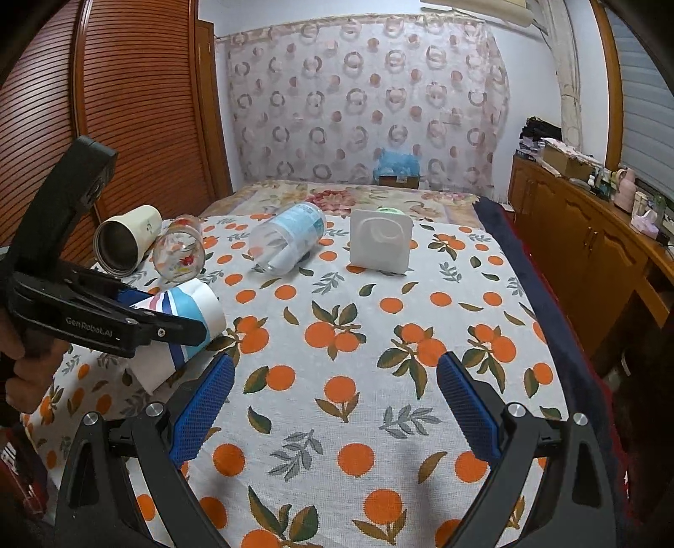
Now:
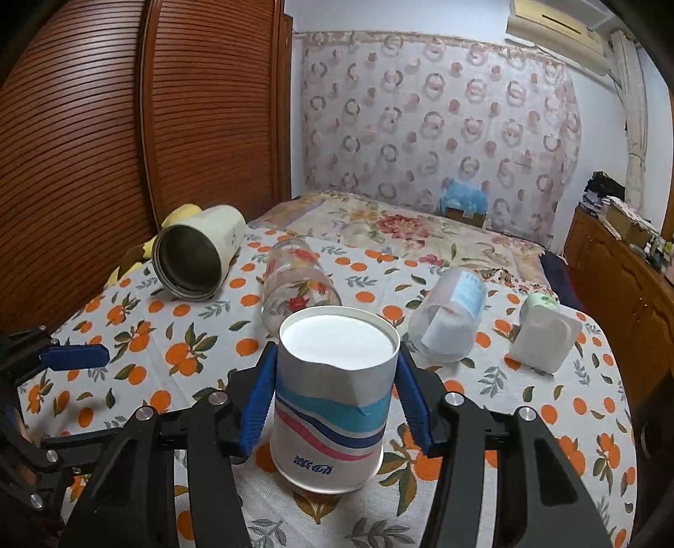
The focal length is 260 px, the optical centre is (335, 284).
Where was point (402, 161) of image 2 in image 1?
[331, 141]
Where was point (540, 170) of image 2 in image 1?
[470, 125]
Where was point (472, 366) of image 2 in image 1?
[310, 274]
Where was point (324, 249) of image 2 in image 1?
[220, 221]
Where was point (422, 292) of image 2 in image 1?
hidden
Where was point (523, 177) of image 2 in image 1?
[453, 134]
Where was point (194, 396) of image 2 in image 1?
hidden
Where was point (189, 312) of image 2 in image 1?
hidden
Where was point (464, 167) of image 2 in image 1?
[393, 136]
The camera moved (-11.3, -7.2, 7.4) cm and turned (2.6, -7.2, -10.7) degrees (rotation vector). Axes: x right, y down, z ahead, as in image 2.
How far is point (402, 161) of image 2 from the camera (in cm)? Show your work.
Match in image 1: (331, 141)
Lens distortion: too large to triangulate
Depth by eye: about 185.8 cm
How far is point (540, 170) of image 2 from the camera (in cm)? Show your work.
Match in image 1: (470, 125)
Lens distortion: too large to triangulate
Depth by eye: about 134.8 cm
